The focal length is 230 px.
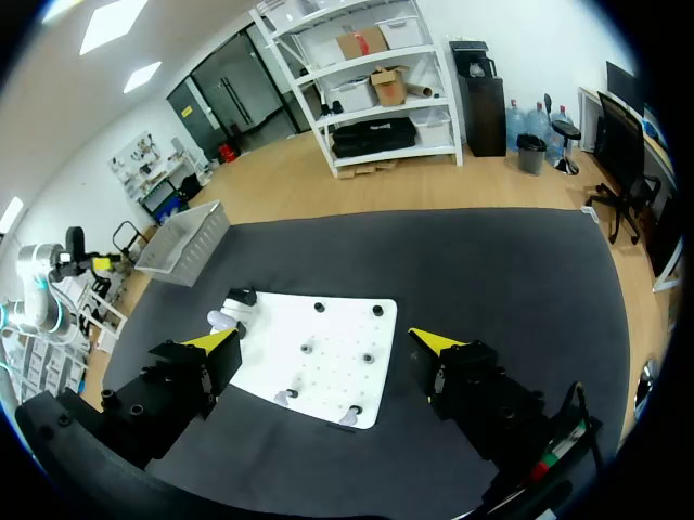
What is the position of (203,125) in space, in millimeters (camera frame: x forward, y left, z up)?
(3384, 2465, 2455)

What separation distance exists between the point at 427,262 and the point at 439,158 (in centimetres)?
184.5

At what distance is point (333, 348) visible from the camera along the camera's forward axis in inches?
10.36

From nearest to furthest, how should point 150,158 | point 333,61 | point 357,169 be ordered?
point 333,61
point 357,169
point 150,158

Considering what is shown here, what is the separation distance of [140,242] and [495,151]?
450.7 centimetres

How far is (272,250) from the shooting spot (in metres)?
0.445

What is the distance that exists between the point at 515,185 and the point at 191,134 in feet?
16.782

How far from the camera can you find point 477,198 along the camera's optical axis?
1305 millimetres

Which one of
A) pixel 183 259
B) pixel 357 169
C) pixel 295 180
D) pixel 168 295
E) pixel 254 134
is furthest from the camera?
pixel 254 134

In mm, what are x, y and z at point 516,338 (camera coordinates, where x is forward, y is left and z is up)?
(183, -208, -97)

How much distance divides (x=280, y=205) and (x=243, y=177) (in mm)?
1461

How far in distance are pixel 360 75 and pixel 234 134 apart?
3100 millimetres

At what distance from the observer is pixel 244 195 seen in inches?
102.48

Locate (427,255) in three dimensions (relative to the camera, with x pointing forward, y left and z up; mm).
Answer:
(306, -135, -3)

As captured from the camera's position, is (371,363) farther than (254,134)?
No

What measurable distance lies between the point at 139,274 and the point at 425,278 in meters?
3.404

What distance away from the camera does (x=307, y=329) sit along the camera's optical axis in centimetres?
29.4

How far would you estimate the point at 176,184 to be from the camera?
11.043ft

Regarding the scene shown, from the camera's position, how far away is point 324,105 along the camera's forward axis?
1660 mm

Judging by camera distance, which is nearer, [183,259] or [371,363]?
[371,363]

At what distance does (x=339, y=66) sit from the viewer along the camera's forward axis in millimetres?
1167

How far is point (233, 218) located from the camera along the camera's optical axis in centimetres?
232.0

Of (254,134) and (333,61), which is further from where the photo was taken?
(254,134)
